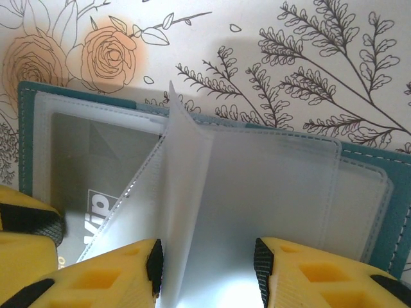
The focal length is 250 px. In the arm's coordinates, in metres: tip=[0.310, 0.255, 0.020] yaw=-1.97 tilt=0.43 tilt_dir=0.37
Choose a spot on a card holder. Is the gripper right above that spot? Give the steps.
Card holder: pixel (29, 127)
Where the gripper would land: (211, 247)
Gap right in the image ≈ -0.090 m
Gap up in the image ≈ 0.046 m
Image right, in the arm's axes = (cos(yaw), sin(yaw)) = (cos(-1.97), sin(-1.97)) = (-0.389, -0.921)
Image up, in the arm's axes = (-sin(yaw), cos(yaw)) = (0.921, -0.389)
Move = gap right × image right + gap up × image up = -0.090 × (-0.389, -0.921) + 0.046 × (0.921, -0.389) = (0.077, 0.065) m
Goal = tip + move = (0.310, 0.255) + (0.077, 0.065) = (0.387, 0.320) m
Distance to move = √(0.077² + 0.065²) = 0.101 m
Lined up (within 0.02 m)? 0.101 ≥ 0.02, so no
